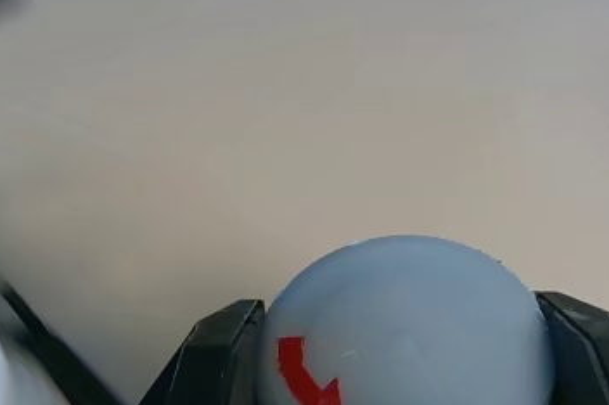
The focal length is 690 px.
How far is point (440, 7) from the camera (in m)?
0.551
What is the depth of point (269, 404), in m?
0.113
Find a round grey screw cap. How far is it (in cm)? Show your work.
Position in the image: (403, 369)
Edges: (258, 373), (552, 373)
Size in pixels = 552 − 258 = 294 px
Actual size ≈ 5.0 cm
Depth = focal length × actual size / size in pixels = 690 × 5.0 / 294 = 11.7 cm
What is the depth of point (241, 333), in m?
0.110
